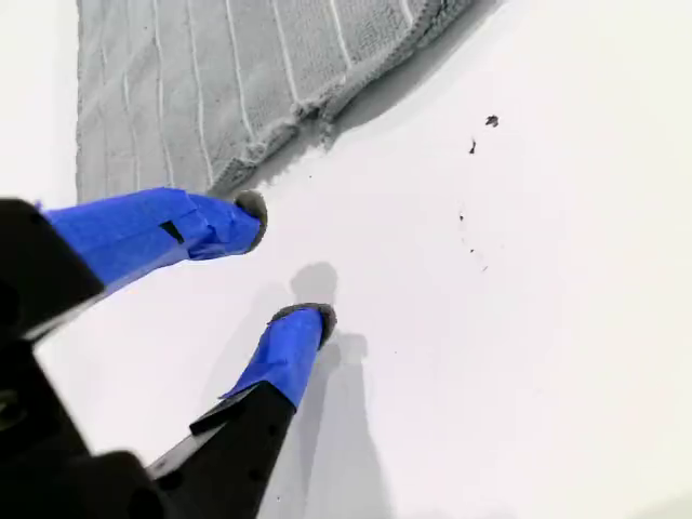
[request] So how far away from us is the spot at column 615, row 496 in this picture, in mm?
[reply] 86 millimetres
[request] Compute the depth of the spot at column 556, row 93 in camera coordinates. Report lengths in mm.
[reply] 109 millimetres
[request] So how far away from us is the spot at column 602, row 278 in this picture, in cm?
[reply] 9.5 centimetres
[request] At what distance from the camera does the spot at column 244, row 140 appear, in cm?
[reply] 17.1 centimetres
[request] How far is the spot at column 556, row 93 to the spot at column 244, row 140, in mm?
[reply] 103 millimetres
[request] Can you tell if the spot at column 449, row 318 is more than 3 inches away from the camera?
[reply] Yep
